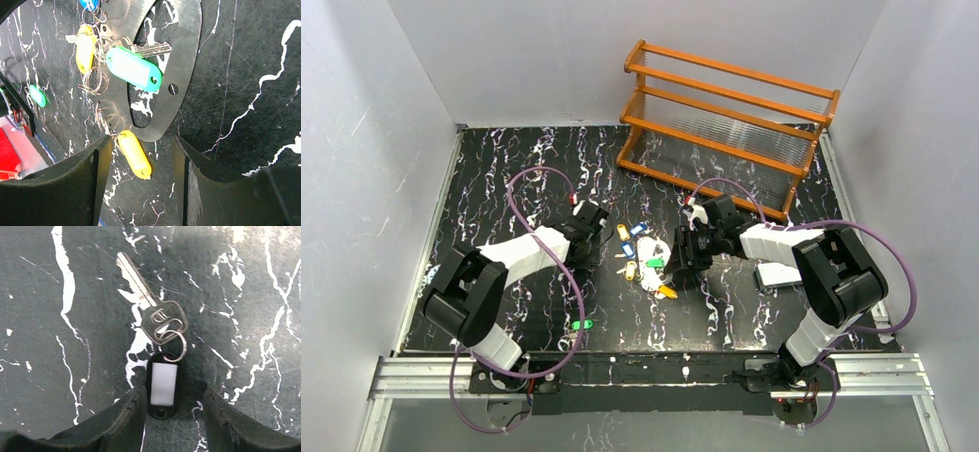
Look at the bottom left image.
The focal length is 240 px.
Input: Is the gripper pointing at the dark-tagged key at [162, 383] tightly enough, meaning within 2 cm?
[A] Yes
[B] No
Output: [A] Yes
